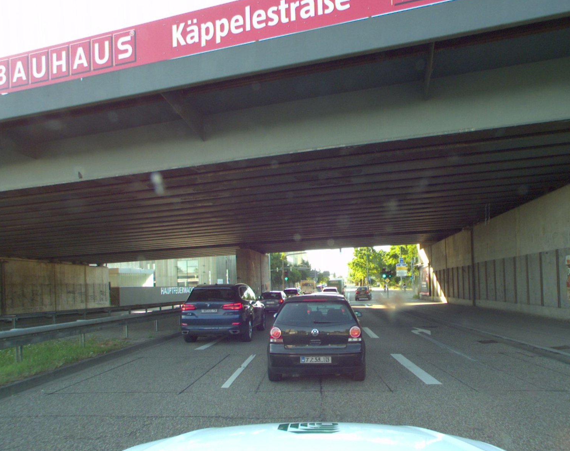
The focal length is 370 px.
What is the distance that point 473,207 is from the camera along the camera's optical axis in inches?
704

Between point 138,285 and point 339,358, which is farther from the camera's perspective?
point 138,285

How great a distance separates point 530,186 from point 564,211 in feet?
7.11

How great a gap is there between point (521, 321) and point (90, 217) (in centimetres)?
1817

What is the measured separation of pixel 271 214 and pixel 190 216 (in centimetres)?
380

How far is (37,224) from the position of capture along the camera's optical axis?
62.4 ft

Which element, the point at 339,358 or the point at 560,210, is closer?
the point at 339,358

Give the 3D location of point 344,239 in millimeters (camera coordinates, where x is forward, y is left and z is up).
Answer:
(28623, -4594, -1129)

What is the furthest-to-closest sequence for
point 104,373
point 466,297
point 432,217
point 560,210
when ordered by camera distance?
point 466,297
point 432,217
point 560,210
point 104,373

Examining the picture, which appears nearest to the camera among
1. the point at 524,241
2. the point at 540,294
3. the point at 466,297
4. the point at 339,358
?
the point at 339,358

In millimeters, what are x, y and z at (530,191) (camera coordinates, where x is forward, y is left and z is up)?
(14759, -9869, 1332)

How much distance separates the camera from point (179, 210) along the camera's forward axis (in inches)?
660

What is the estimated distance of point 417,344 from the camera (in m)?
9.48

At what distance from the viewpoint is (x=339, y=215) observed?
18941 mm

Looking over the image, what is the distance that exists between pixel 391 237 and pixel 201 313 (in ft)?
71.0

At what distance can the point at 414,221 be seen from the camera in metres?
21.3

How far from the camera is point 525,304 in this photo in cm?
1445

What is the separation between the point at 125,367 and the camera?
7364 mm

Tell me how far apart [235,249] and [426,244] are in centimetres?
1781

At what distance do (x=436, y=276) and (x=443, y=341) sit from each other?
20.3m

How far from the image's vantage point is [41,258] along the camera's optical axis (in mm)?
36881

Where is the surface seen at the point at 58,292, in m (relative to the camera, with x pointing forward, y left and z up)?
(35.88, 21.65, -6.42)

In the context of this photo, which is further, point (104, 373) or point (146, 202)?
point (146, 202)
